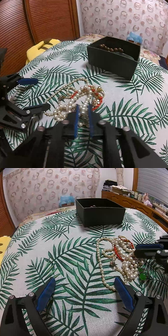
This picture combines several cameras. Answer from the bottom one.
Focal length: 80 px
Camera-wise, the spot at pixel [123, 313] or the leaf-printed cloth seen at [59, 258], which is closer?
The spot at pixel [123, 313].

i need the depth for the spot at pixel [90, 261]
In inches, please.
5.5in.

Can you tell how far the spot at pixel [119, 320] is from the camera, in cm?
7.1cm.

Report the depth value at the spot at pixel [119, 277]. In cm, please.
10.2cm.

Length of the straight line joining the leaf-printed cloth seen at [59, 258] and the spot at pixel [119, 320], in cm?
14.7cm.

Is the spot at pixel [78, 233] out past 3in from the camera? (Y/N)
Y.

